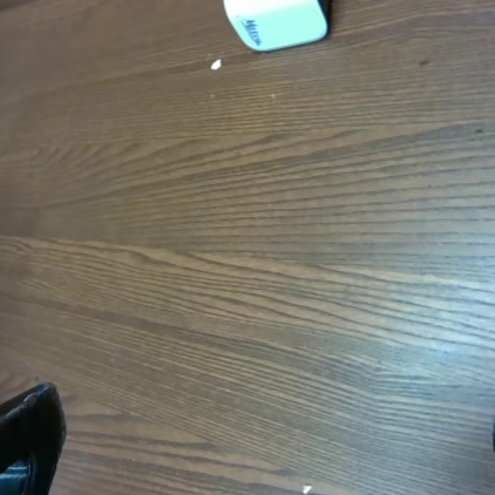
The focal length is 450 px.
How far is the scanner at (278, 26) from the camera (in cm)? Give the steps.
Physical size ≈ 9.3 cm
Opposite edges: (231, 26), (329, 26)
Size in the image = 329 - 231 = 98 px
Distance = focal length · physical size / size in the image = 450 · 9.3 / 98 = 42.7 cm
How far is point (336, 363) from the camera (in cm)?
34.9
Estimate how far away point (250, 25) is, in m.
0.42
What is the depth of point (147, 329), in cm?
44.3
